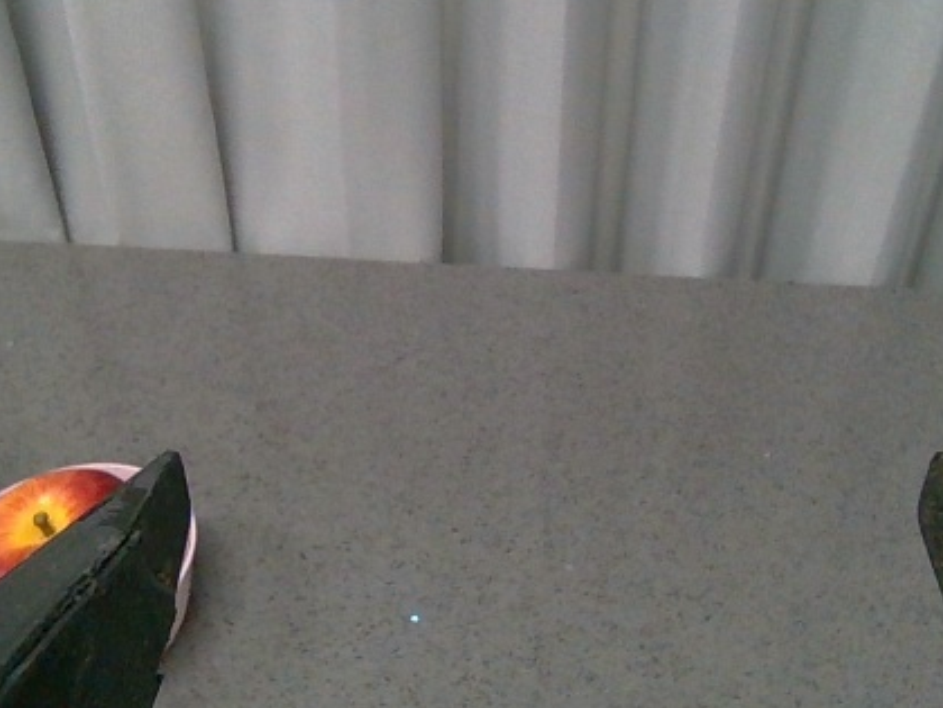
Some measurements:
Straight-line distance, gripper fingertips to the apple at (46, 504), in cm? That's about 36.0cm.
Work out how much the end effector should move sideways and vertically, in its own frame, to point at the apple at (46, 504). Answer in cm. Move 19.4cm left and 21.6cm down.
